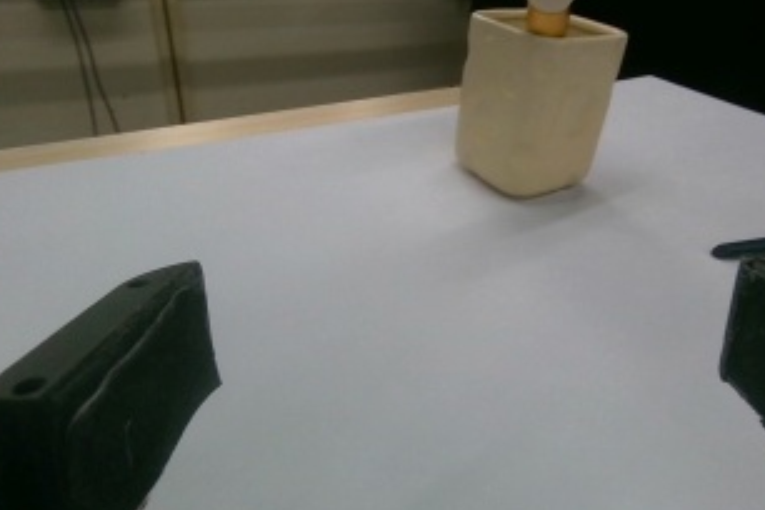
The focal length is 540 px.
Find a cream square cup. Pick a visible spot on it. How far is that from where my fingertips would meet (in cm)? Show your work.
Where the fingertips would meet: at (459, 281), depth ≈ 11.4 cm
Cream square cup: at (538, 78), depth ≈ 32.1 cm
Ahead = object depth - fingertip depth = 32.1 - 11.4 = 20.7 cm
Right of the fingertips ≈ 6.5 cm
Down from the fingertips ≈ -10.6 cm
Distance = √(ahead² + right² + down²) = √(20.7² + 6.5² + (-10.6)²) = 24.1 cm
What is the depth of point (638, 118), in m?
0.54
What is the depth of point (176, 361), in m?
0.08
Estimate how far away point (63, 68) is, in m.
1.21
